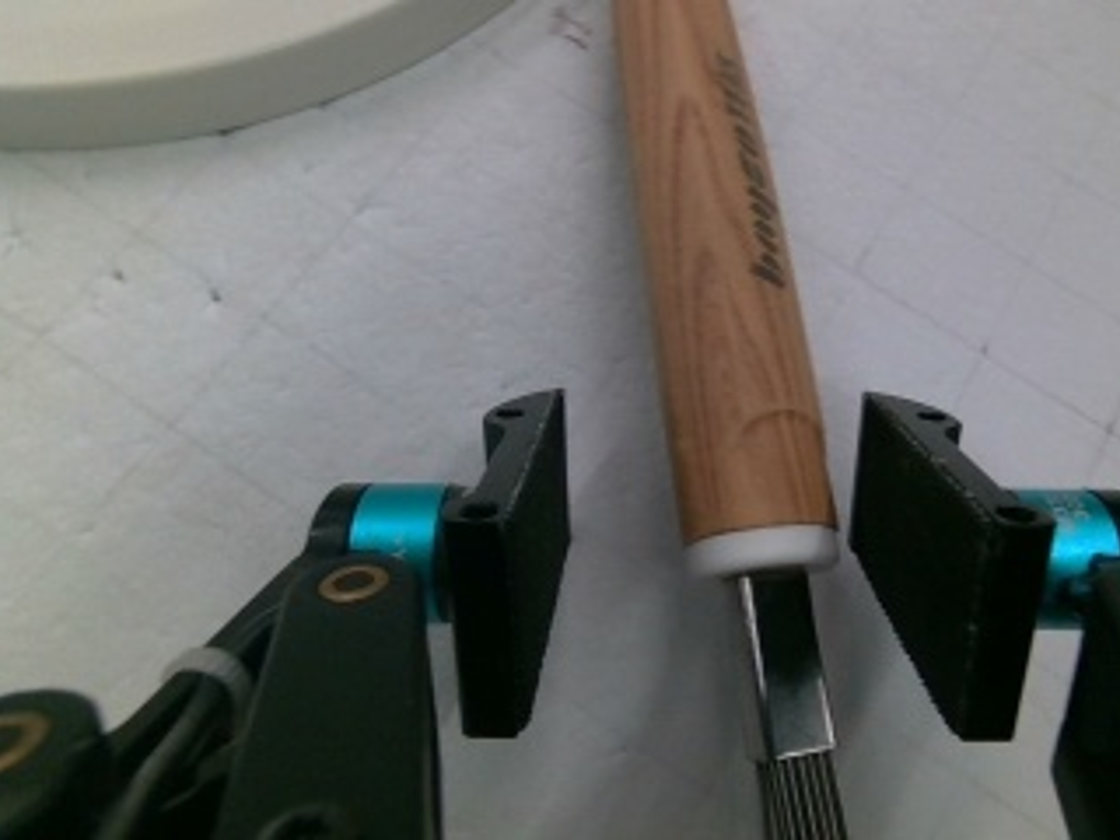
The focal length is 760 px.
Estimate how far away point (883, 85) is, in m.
0.14
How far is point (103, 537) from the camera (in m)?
0.10
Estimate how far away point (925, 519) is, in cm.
7.7
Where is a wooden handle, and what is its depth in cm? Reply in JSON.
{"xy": [750, 481], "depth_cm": 8.9}
